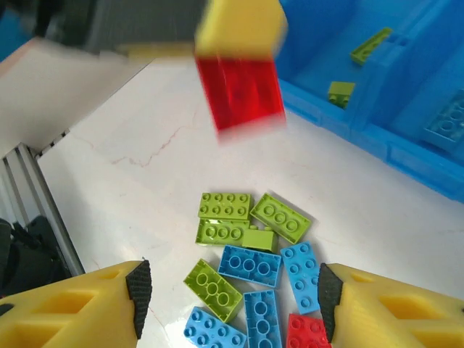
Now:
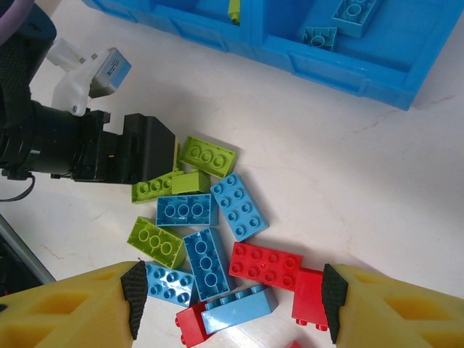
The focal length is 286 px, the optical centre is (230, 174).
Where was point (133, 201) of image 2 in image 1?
[197, 241]
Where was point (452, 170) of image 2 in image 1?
out of view
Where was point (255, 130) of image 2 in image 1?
[333, 204]
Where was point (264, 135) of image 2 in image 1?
[342, 212]
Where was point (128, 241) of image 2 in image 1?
[185, 281]
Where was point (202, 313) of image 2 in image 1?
out of view
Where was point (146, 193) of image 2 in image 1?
[211, 237]
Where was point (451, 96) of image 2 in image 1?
out of view
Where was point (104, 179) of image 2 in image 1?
moved
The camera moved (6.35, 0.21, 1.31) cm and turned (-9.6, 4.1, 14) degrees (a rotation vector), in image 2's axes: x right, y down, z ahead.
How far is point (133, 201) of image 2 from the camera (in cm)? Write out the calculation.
In image 1: (197, 241)
Lens distortion: small
Without the rotation = (197, 241) rotated by (9.6, -4.1, -14) degrees = (189, 201)
Disparity in x = 189 − 133 = 56 px
Pixels from centre = 189 − 230 = -41 px
Depth = (focal length × move right − pixels from centre × move ahead) / disparity = (286 × 6.35 − (-41) × 1.31) / 56 = (1816.1 − (-53.71)) / 56 = 1869.81 / 56 = 33.4 cm
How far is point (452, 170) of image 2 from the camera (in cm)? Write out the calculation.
In image 1: out of view, so can't triangulate
Depth by eye ≈ 24.3 cm
